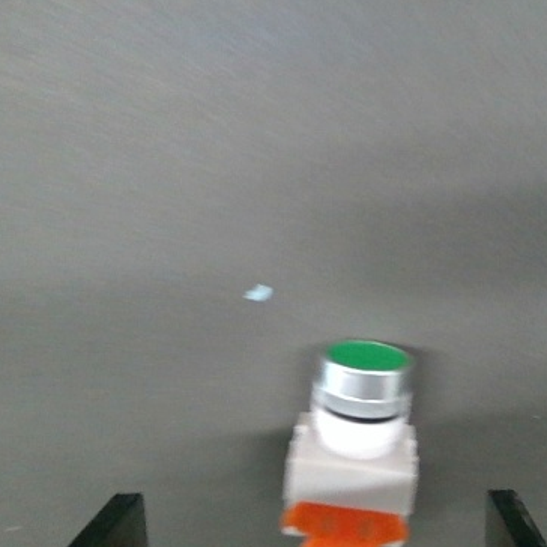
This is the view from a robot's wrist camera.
- tool-frame move to the green-capped button at pixel x=355, y=447: Right 11 millimeters, up 21 millimeters and forward 9 millimeters
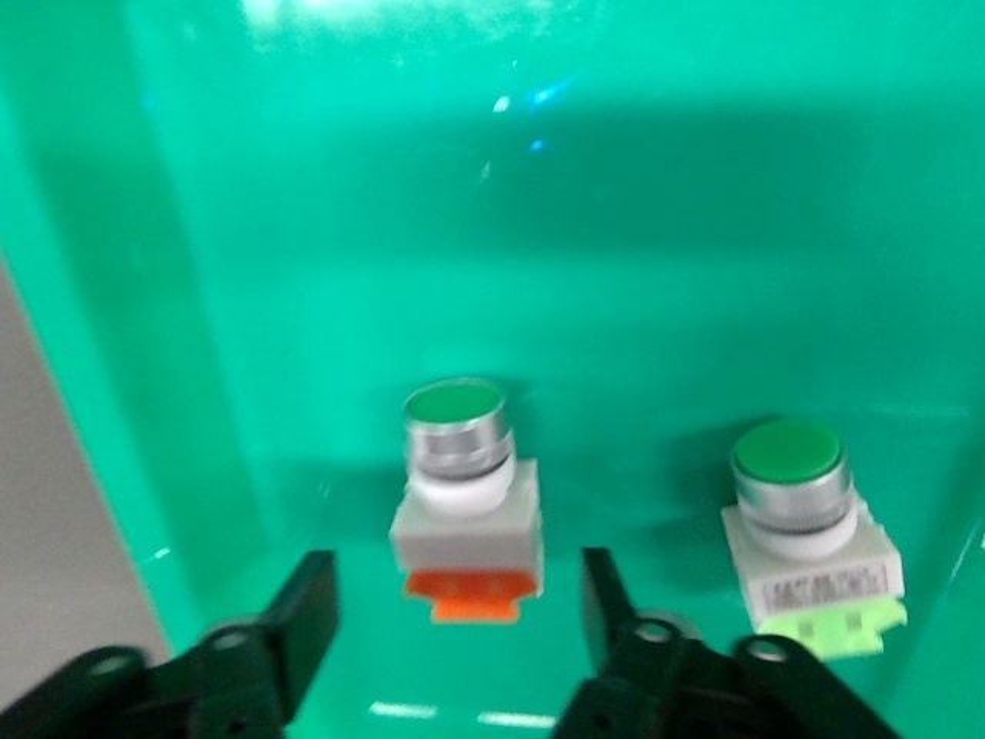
- tool-frame move to the orange block at pixel x=465, y=516: Right 2 millimeters, up 26 millimeters and back 5 millimeters
